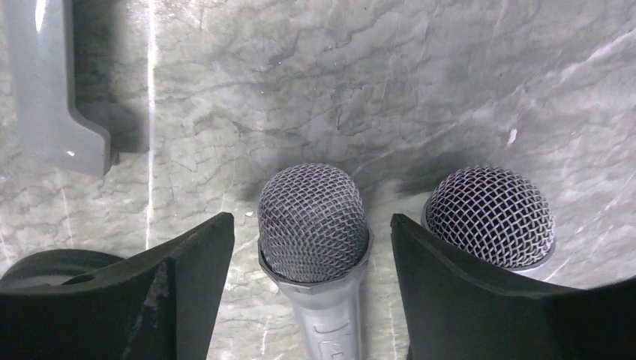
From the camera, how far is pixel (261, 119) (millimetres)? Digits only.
139

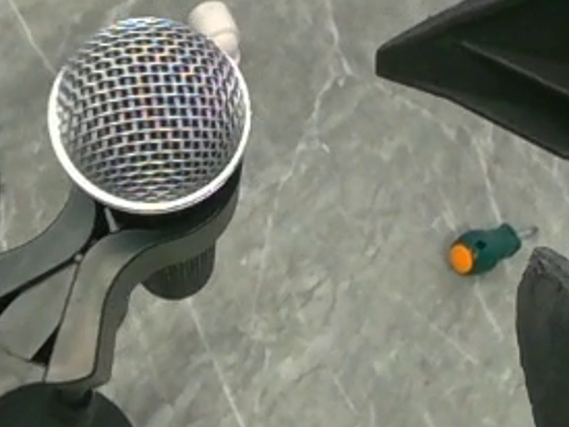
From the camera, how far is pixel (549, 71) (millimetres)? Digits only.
277

